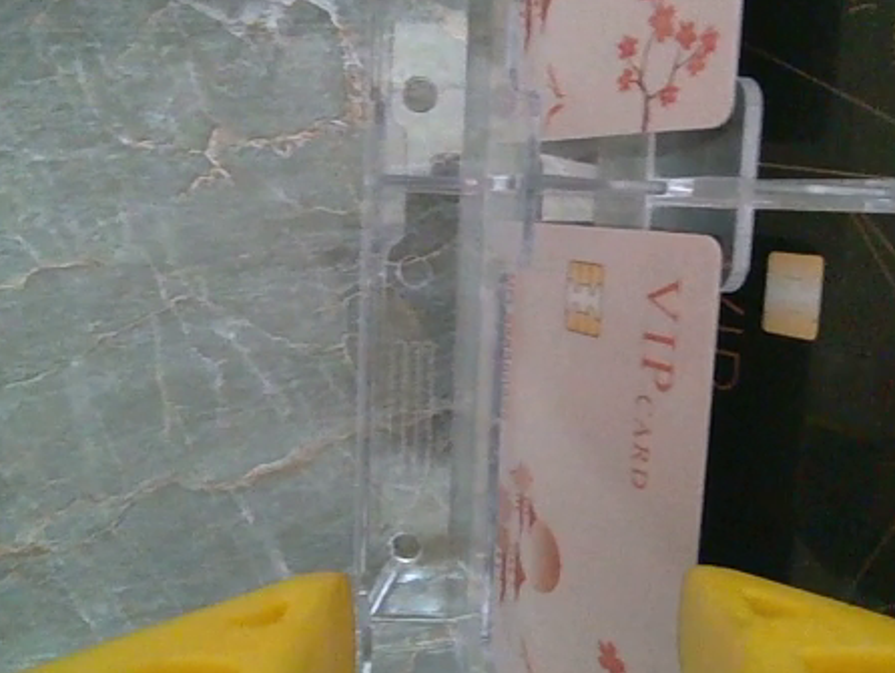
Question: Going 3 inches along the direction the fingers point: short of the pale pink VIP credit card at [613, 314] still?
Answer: nope

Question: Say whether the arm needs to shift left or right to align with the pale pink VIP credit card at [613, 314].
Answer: right

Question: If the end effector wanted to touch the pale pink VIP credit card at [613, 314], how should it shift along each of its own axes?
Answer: right by 0.6 inches, up by 0.8 inches and forward by 1.5 inches

